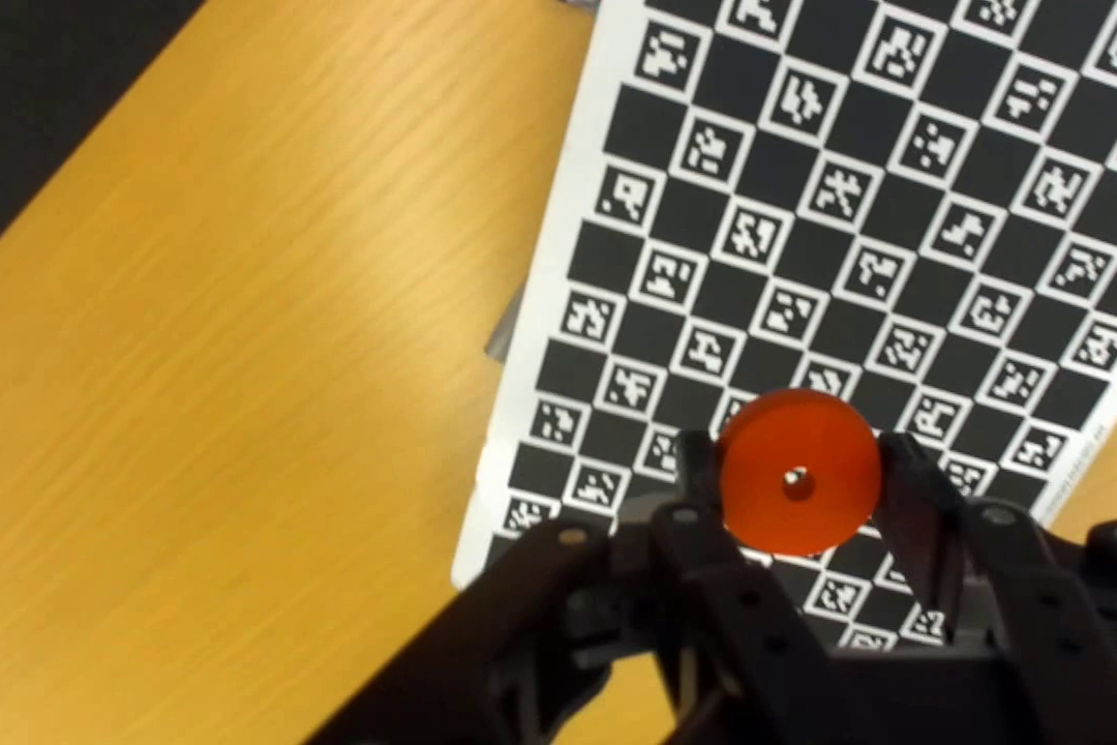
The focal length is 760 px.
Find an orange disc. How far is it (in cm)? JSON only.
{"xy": [796, 446], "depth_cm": 15.7}
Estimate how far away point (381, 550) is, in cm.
30.5
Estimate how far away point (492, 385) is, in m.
0.272
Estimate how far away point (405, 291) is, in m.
0.261
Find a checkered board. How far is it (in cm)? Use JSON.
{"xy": [907, 200], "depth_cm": 22.4}
